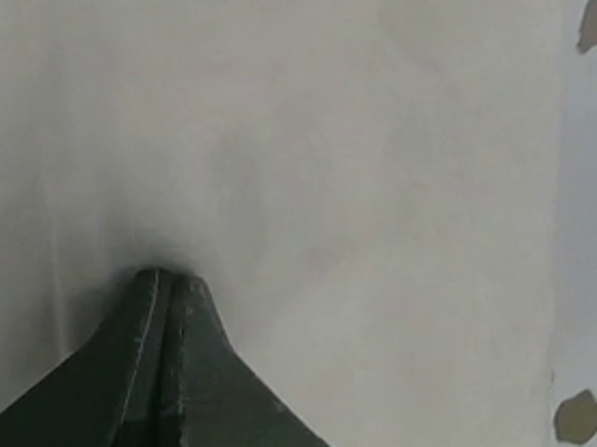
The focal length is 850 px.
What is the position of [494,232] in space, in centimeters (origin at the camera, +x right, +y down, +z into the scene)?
(3.9, 0.1, 17.5)

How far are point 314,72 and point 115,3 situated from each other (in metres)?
0.036

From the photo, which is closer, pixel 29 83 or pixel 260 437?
pixel 260 437

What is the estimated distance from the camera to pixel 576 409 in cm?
21.9

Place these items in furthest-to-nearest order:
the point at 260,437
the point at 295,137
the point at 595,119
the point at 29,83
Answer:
the point at 595,119 > the point at 295,137 > the point at 29,83 > the point at 260,437

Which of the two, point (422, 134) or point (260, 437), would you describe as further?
point (422, 134)

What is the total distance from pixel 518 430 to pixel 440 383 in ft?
0.099

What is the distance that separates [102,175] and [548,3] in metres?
0.086

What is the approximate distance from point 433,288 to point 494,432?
4.6cm

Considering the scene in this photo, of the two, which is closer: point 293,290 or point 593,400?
point 293,290

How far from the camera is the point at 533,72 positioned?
0.161m

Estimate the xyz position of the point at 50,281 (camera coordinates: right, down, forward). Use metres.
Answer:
(-0.042, 0.010, 0.140)

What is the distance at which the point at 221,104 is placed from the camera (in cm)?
13.7

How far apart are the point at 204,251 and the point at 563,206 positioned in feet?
0.268

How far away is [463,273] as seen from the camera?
0.176 m

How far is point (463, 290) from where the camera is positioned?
0.178 metres

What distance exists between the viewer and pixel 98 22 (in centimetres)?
12.4

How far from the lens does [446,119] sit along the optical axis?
6.20 inches

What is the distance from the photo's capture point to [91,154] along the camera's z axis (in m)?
0.133

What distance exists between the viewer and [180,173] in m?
0.140

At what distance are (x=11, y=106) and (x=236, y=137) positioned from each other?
0.123 feet

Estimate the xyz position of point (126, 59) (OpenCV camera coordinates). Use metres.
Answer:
(-0.027, -0.026, 0.128)

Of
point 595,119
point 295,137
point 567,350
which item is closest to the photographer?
point 295,137
